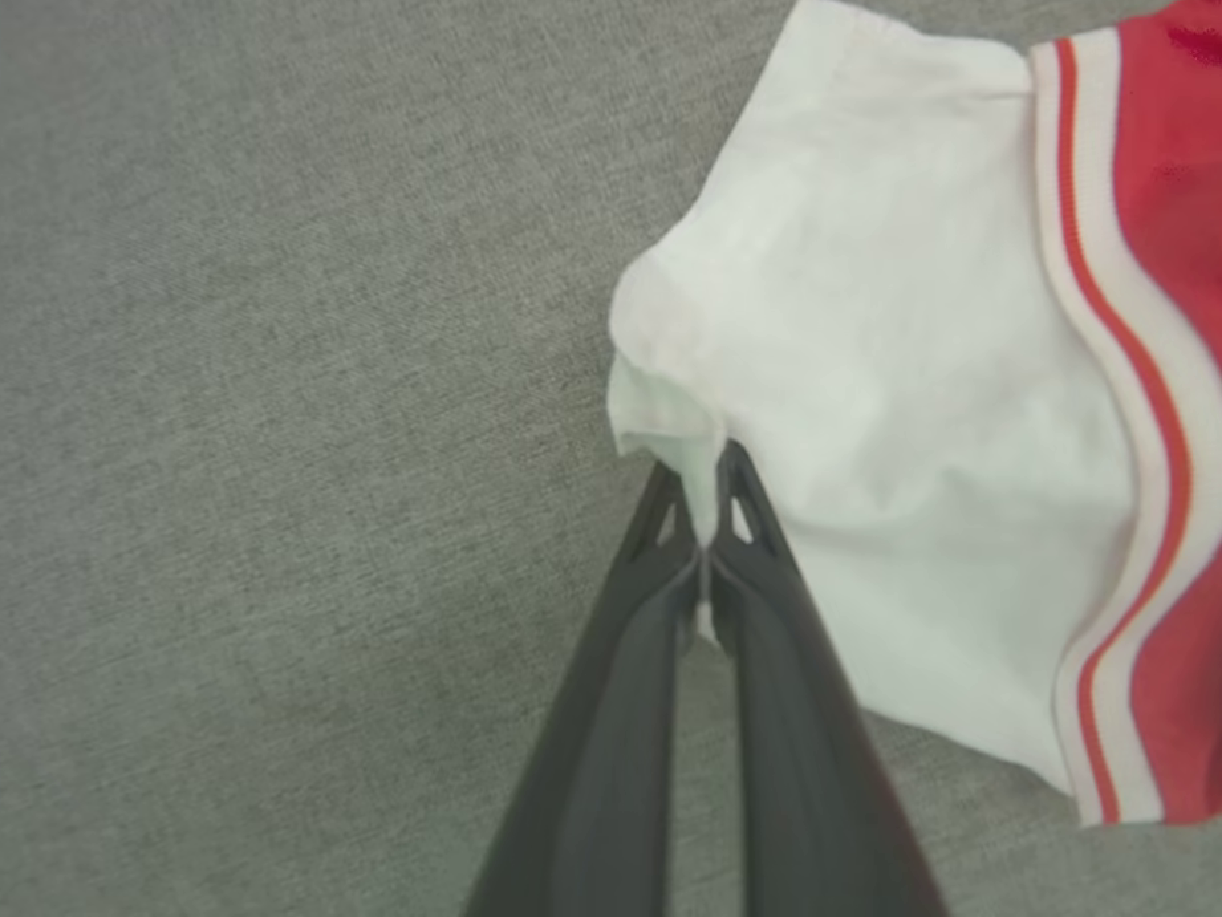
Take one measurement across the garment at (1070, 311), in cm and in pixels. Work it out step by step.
Actual size ≈ 15.3 cm
Endpoints: (1070, 39), (1070, 791)
Size in the image = 791 − 39 = 752 px
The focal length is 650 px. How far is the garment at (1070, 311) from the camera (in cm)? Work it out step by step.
Distance from the camera = focal length × actual size / size in the image = 650 × 15.3 / 752 = 13.2 cm
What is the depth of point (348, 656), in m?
0.125
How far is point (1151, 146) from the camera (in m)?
0.128
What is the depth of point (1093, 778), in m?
0.124
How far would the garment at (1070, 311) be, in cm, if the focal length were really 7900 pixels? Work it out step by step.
Distance from the camera = focal length × actual size / size in the image = 7900 × 15.3 / 752 = 160.7 cm
